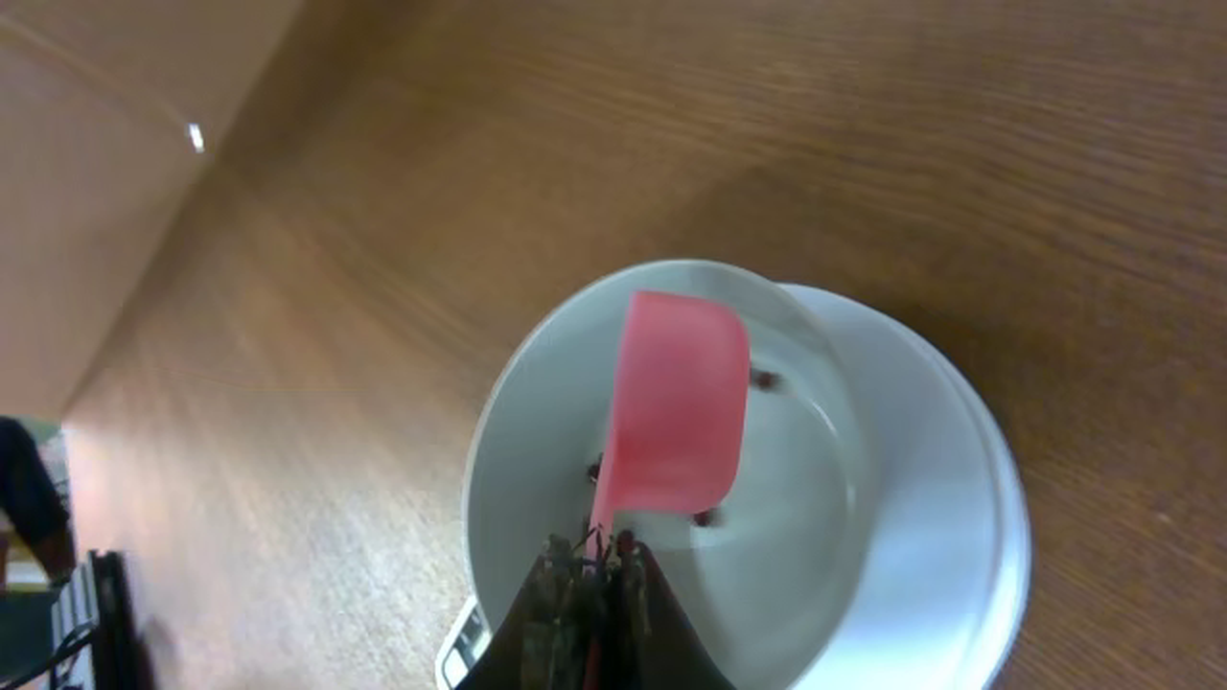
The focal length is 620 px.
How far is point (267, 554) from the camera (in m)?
0.402
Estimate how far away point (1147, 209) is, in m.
0.187
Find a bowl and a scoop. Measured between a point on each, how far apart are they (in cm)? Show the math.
Bowl: pixel (796, 518), depth: about 17.5 cm
Scoop: pixel (671, 411), depth: about 10.9 cm
Gap in the image plane: about 5.6 cm
Depth gap = 17.5 - 10.9 = 6.6 cm
Distance = sqrt(gap in the image plane^2 + depth gap^2) = sqrt(5.6^2 + 6.6^2) = 8.7 cm
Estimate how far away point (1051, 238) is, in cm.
19.9
